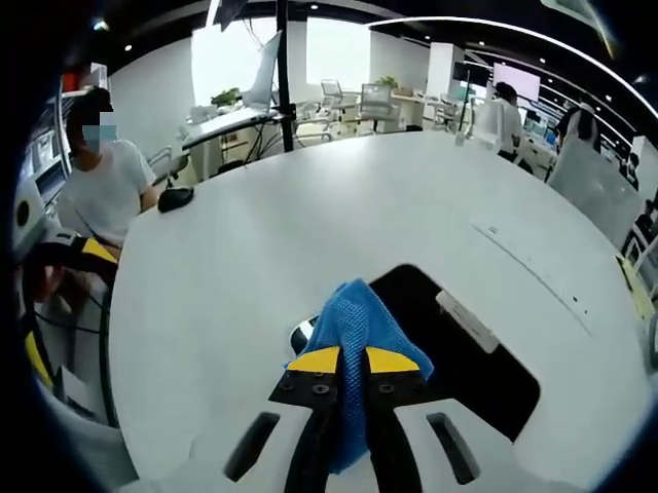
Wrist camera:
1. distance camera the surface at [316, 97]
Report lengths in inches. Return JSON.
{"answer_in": 143.9}
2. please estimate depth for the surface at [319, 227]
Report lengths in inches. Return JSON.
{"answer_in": 12.1}
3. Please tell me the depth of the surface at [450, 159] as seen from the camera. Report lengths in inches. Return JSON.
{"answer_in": 21.1}
